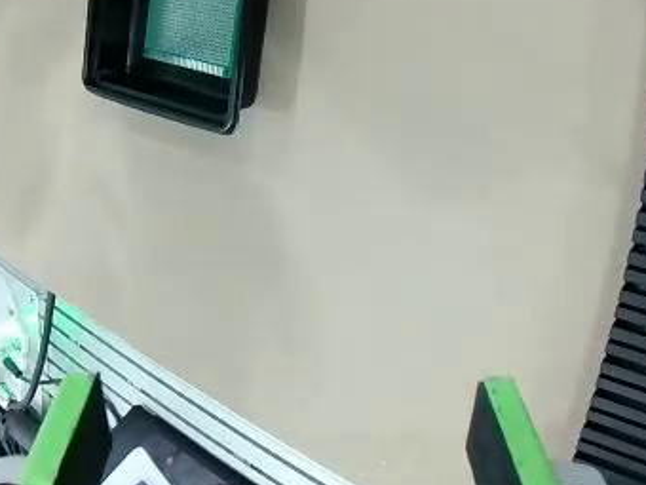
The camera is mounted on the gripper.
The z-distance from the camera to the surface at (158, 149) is 43.3 centimetres.
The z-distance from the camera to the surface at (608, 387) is 26.2 centimetres.
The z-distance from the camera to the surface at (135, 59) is 42.3 centimetres.
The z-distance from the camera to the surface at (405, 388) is 35.2 centimetres.
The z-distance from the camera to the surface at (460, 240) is 31.6 centimetres.
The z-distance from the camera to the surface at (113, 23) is 40.8 centimetres.
